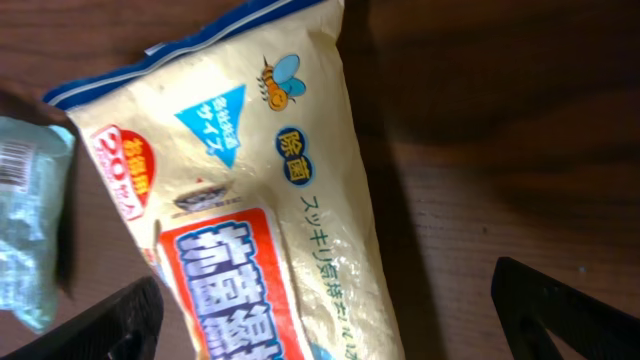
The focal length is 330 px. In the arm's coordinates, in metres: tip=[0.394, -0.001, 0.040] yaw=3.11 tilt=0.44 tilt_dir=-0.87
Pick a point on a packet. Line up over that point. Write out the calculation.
Packet: pixel (36, 146)
Going straight down, the gripper lands at: (333, 273)
Offset right in the image ≈ -0.172 m
Offset up in the image ≈ 0.044 m
Image right, in the arm's axes = (cos(yaw), sin(yaw)) = (cos(3.11), sin(3.11)) = (-1.000, 0.032)
Image up, in the arm's axes = (-sin(yaw), cos(yaw)) = (-0.032, -1.000)
Move = offset right × image right + offset up × image up = -0.172 × (-1.000, 0.032) + 0.044 × (-0.032, -1.000) = (0.171, -0.050) m
New position = tip + move = (0.394, -0.001) + (0.171, -0.050) = (0.565, -0.051) m
Length of the move = √(0.171² + (-0.050)²) = 0.178 m
Lined up before the move (within 0.02 m)? 0.178 ≥ 0.02, so no
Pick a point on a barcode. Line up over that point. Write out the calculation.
Barcode: pixel (16, 151)
Going straight down, the gripper lands at: (333, 273)
Offset right in the image ≈ -0.179 m
Offset up in the image ≈ 0.040 m
Image right, in the arm's axes = (cos(yaw), sin(yaw)) = (cos(3.11), sin(3.11)) = (-1.000, 0.032)
Image up, in the arm's axes = (-sin(yaw), cos(yaw)) = (-0.032, -1.000)
Move = offset right × image right + offset up × image up = -0.179 × (-1.000, 0.032) + 0.040 × (-0.032, -1.000) = (0.178, -0.046) m
New position = tip + move = (0.394, -0.001) + (0.178, -0.046) = (0.572, -0.047) m
Length of the move = √(0.178² + (-0.046)²) = 0.184 m
Lined up before the move (within 0.02 m)? 0.184 ≥ 0.02, so no
